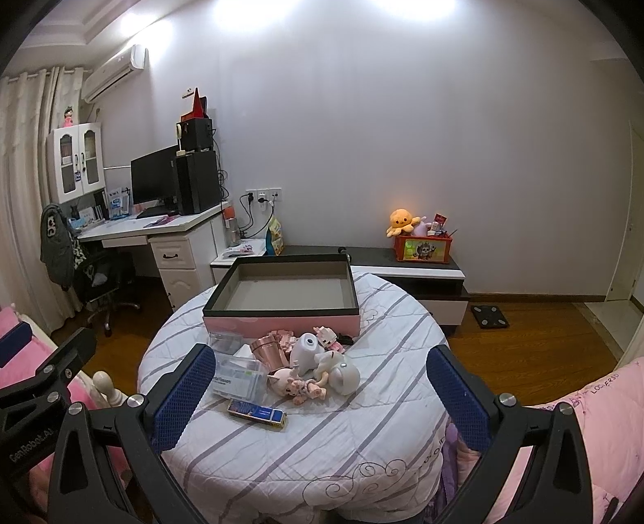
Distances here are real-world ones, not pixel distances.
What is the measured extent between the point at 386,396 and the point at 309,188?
1399mm

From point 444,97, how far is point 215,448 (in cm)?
179.1

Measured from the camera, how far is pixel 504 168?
4.195ft

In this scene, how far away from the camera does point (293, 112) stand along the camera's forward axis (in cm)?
134.6

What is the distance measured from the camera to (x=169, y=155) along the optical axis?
1.36 meters

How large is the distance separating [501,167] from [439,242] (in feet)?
2.43

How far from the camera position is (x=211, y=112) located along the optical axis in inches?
54.15

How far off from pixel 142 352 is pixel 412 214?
194.8 cm

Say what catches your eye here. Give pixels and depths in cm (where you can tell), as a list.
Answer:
- scale (490, 316): 146.5 cm
- striped quilt (324, 441): 24.4 cm
- clear dental flosser case (236, 378)
- copper cup (269, 351): 33.8 cm
- red toy crate (424, 249): 136.6 cm
- white bottle (306, 351): 34.1 cm

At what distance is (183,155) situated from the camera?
3.904 ft

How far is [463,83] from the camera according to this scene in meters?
1.10

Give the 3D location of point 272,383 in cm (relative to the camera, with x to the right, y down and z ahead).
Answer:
(-6.6, 16.2, 30.6)

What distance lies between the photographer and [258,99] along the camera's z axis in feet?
4.35

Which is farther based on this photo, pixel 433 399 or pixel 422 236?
pixel 422 236

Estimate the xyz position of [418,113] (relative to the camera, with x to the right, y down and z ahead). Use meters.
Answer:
(0.577, -0.898, 1.252)

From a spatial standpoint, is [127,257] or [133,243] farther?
[127,257]

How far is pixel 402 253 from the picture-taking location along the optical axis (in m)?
1.40

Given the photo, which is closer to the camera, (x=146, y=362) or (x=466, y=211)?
(x=146, y=362)
